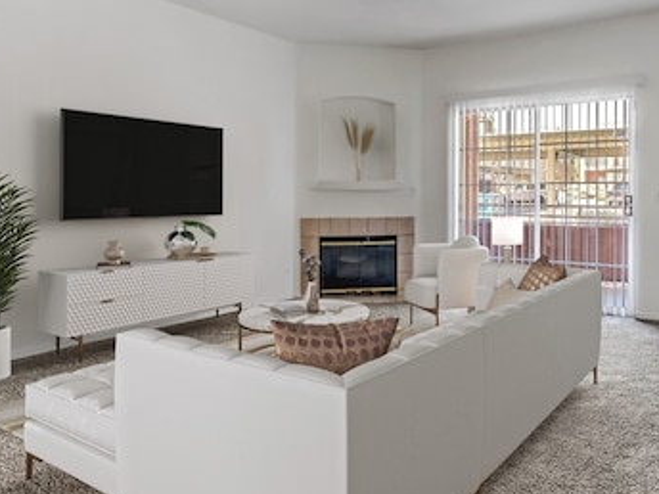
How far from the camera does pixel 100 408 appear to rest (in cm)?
220

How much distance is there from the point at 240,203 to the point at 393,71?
2265 millimetres

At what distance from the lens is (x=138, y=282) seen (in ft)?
14.6

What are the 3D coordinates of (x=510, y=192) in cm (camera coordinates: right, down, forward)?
(192, -58, 586)

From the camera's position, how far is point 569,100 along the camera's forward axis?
5.32 meters

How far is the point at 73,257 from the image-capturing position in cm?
459

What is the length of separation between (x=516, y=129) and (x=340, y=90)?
197cm

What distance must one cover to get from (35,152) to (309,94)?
2823 millimetres

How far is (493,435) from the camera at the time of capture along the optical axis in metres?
2.13

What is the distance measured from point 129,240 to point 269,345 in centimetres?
152

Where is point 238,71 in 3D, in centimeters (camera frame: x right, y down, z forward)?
(-87, -173, 565)

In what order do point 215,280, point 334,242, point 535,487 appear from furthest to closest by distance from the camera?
point 334,242 → point 215,280 → point 535,487

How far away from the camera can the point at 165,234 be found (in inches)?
203

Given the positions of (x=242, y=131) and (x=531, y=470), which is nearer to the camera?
(x=531, y=470)

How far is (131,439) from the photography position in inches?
78.6

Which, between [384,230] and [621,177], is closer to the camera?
[621,177]

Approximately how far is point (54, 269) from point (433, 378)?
354 centimetres

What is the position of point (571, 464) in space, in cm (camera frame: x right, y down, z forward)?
(103, 91, 241)

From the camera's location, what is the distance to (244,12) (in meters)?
5.19

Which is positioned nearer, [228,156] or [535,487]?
[535,487]

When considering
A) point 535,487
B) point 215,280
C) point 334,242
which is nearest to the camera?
point 535,487

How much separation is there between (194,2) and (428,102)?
2.70 m

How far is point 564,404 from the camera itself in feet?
10.0
